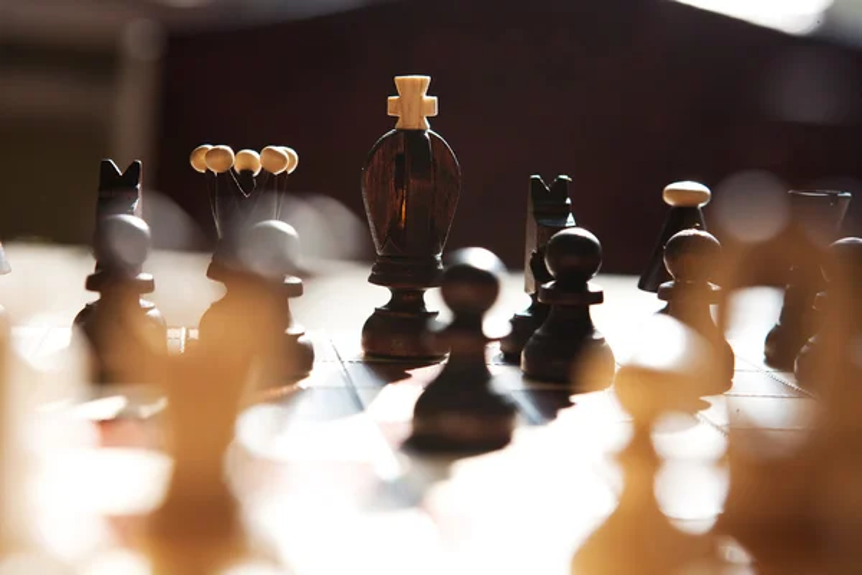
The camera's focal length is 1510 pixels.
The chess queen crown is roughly 0.036 meters across.
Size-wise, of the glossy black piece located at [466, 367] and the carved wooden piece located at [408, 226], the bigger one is the carved wooden piece.
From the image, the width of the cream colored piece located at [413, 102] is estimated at 0.016 meters.
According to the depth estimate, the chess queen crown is 0.442 meters from the camera.
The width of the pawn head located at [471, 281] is 0.017 meters.
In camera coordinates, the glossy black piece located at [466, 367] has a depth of 0.378 meters.
